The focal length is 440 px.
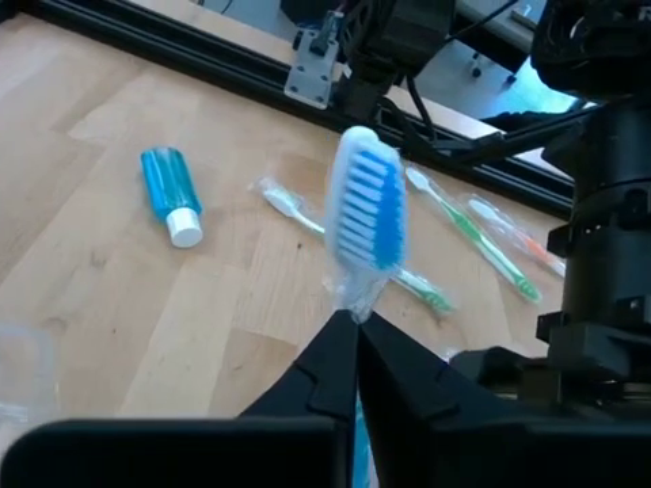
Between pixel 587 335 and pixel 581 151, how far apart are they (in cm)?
10.0

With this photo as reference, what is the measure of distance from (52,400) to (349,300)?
205mm

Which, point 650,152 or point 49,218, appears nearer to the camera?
point 650,152

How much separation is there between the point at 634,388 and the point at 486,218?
0.347 meters

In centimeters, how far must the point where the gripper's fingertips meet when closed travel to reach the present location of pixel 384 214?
2.8

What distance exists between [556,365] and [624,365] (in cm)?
2.2

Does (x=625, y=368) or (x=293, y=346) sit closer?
(x=625, y=368)

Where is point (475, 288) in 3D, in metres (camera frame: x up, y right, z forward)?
(-0.041, 0.138, 0.411)

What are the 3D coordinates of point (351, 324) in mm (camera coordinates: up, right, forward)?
(-18, 6, 95)

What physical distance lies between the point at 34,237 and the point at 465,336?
32.9 cm

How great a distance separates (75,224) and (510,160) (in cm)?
48.7

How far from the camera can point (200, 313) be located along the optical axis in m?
0.291

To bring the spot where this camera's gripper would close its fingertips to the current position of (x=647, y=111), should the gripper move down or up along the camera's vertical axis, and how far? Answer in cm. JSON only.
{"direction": "up", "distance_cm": 7.5}

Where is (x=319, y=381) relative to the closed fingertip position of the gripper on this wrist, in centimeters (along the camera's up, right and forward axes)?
(-0.2, -0.8, -4.1)

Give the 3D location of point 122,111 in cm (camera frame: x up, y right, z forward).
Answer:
(12.1, -18.6, 39.6)

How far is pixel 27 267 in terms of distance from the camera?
267mm

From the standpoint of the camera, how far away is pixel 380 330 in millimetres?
93

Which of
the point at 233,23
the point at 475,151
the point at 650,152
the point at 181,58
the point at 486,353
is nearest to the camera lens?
the point at 650,152

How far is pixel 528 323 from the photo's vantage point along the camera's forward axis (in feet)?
1.331

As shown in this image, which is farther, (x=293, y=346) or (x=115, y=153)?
(x=115, y=153)

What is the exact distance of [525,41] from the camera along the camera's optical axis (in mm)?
845

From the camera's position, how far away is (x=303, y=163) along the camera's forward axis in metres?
0.440

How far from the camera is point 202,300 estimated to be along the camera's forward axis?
299 millimetres

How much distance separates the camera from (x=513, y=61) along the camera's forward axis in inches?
34.20

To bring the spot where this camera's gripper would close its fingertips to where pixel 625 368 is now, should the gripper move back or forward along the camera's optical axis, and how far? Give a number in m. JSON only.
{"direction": "forward", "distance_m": 0.044}

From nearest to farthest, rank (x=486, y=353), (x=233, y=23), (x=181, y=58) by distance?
(x=486, y=353), (x=181, y=58), (x=233, y=23)

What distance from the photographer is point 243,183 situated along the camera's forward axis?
38.9cm
